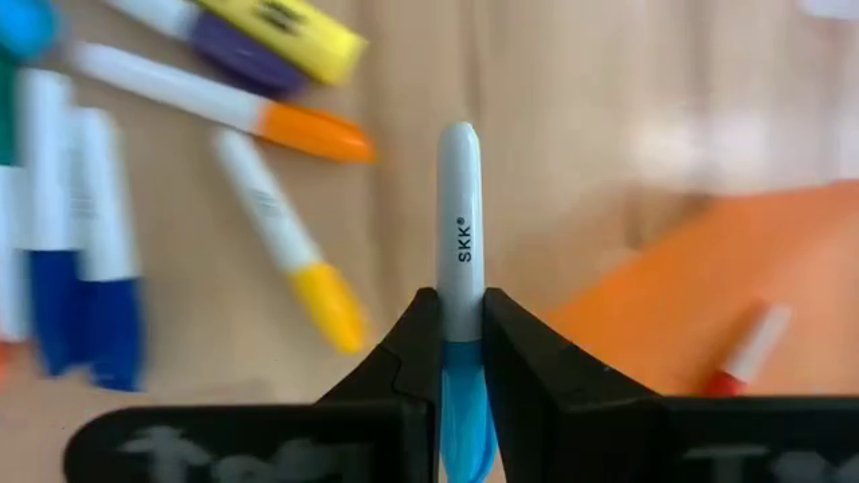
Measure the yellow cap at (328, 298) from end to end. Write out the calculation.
Real size ≈ 3.7 cm
Edge pixels: (307, 265), (360, 349)
Size in pixels = sqrt((360 - 307)^2 + (349 - 265)^2) = 99 px
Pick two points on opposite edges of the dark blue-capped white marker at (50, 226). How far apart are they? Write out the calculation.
Real size ≈ 8.9 cm
Edge pixels: (43, 71), (58, 373)
Size in pixels = sqrt((58 - 43)^2 + (373 - 71)^2) = 302 px
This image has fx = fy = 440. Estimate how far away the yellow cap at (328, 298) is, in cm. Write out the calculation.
Distance from the camera = focal length * real size / size in pixels = 440 * 3.7 / 99 = 16.4 cm
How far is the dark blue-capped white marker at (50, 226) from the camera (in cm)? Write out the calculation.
Distance from the camera = focal length * real size / size in pixels = 440 * 8.9 / 302 = 13.0 cm
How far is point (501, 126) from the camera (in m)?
0.18
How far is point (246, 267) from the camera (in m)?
0.15
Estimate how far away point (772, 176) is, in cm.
23.9
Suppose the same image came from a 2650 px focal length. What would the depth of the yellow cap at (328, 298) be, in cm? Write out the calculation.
Distance from the camera = focal length * real size / size in pixels = 2650 * 3.7 / 99 = 99.0 cm
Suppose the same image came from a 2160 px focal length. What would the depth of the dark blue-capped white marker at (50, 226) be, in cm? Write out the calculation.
Distance from the camera = focal length * real size / size in pixels = 2160 * 8.9 / 302 = 63.7 cm
